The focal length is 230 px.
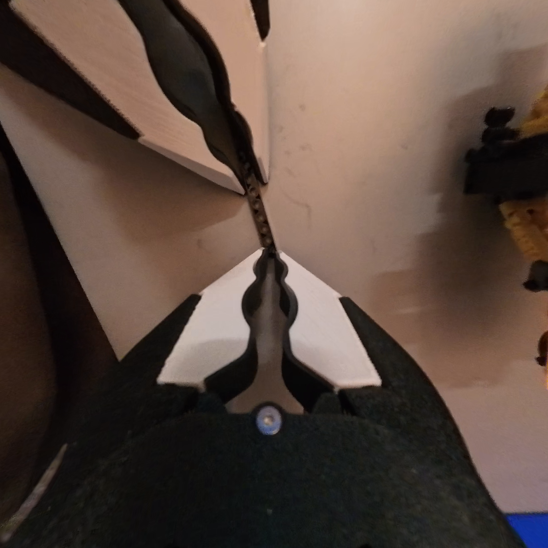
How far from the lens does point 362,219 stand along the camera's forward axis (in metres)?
0.153

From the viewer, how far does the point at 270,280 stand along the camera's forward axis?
170mm

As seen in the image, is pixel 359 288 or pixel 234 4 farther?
pixel 359 288

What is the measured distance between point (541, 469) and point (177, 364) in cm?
34.6

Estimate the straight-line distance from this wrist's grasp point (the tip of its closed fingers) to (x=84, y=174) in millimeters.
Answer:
136

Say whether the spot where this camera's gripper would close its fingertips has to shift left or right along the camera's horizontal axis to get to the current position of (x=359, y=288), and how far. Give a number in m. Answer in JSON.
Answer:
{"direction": "right", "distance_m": 0.062}

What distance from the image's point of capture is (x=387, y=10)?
4.70 inches

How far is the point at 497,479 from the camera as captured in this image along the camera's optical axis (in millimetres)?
219

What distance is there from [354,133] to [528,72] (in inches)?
3.68

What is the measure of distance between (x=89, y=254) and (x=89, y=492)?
0.173 m

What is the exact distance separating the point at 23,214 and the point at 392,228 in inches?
9.91

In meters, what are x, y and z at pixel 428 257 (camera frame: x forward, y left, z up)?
(0.158, -0.106, 0.011)

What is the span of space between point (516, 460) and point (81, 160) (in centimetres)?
43.0

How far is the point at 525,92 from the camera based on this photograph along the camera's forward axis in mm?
127

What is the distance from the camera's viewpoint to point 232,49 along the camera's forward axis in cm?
8.7

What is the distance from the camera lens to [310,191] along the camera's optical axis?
0.149 metres

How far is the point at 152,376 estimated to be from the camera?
6.5cm

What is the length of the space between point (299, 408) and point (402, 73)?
0.249 m

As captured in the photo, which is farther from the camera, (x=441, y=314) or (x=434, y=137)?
(x=441, y=314)

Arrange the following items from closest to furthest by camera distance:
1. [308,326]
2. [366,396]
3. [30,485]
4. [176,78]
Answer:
[366,396] → [308,326] → [176,78] → [30,485]

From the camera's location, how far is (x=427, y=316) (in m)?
0.172

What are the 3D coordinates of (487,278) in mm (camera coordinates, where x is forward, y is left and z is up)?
(160, -149, -3)

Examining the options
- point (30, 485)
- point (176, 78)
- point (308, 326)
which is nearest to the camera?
point (308, 326)

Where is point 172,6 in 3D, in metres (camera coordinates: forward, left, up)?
(0.076, 0.033, 0.088)

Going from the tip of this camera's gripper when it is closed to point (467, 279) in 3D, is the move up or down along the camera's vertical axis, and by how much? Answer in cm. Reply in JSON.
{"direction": "down", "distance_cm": 1.9}

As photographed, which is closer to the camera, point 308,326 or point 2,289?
point 308,326

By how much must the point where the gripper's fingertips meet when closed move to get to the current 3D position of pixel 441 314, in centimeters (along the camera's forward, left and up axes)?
(1.8, -12.5, -4.5)
